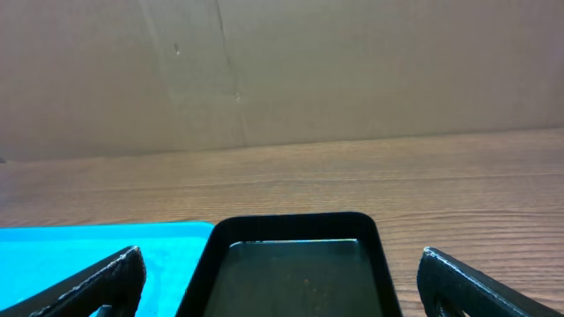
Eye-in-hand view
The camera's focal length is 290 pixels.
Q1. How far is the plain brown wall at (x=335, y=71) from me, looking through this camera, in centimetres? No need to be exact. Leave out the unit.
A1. 55

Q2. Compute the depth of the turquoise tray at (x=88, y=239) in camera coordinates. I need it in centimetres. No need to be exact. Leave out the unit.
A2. 41

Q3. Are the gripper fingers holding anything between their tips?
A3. No, the fingers are apart and not gripping anything.

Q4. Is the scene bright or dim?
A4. The scene is fairly dim, with muted lighting on the background.

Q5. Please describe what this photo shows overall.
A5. The photo shows a wooden surface in front of a plain greyish-brown wall or panel. A black tray sits at the bottom centre, with a bright blue flat item to its left. Two dark gripper fingers reach in from the bottom left and bottom right.

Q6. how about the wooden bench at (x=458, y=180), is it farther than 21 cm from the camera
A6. Yes.

